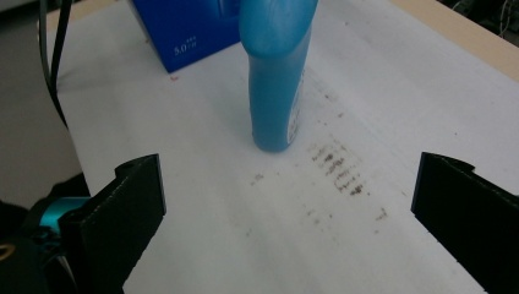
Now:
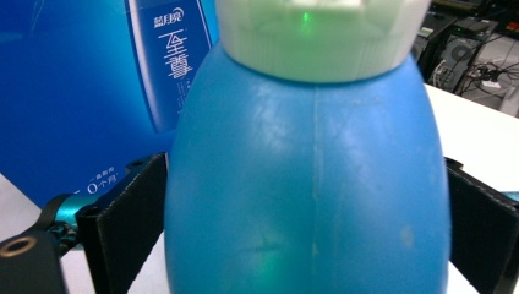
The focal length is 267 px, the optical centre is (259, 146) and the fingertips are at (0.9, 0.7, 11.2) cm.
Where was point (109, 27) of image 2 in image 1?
out of view
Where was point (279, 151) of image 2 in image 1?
[268, 3]
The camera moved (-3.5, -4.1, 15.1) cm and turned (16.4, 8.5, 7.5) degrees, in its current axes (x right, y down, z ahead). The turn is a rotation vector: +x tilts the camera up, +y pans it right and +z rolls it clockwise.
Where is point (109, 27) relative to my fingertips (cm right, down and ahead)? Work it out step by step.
Same point in image 1: out of view, so can't triangulate
Depth by eye ≈ 15.2 cm
Right of the camera = (x - centre x) * depth / focal length = (109 - 259) * 15.2 / 267 = -8.5 cm
Down from the camera = (y - centre y) * depth / focal length = (27 - 146) * 15.2 / 267 = -6.8 cm
Offset = (right, down, depth) - fingertips = (-8.5, -6.8, 15.2) - (0.9, 0.7, 11.2) = (-9.4, -7.5, 4.0) cm
Is that point where the fingertips would close? no
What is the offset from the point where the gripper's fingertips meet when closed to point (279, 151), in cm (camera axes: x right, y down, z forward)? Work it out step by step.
Same point in image 1: (268, 3)
Lens distortion: small
With the camera's turn undone = (268, 3) rotated by (-16.4, -8.5, -7.5) degrees = (217, 92)
Parallax in x = 217 - 279 = -62 px
Pixels from centre = 217 - 259 = -42 px
Depth = (focal length * move right - pixels from centre * move ahead) / parallax = (267 * (-3.5) - (-42) * 15.1) / (-62) = (-934.5 - (-634.2)) / (-62) = -300.3 / (-62) = 4.8 cm
Right of the camera = (x - centre x) * depth / focal length = (279 - 259) * 4.8 / 267 = 0.4 cm
Down from the camera = (y - centre y) * depth / focal length = (151 - 146) * 4.8 / 267 = 0.1 cm
Offset = (right, down, depth) - fingertips = (0.4, 0.1, 4.8) - (0.9, 0.7, 11.2) = (-0.5, -0.6, -6.4) cm
Is that point where the fingertips would close? no
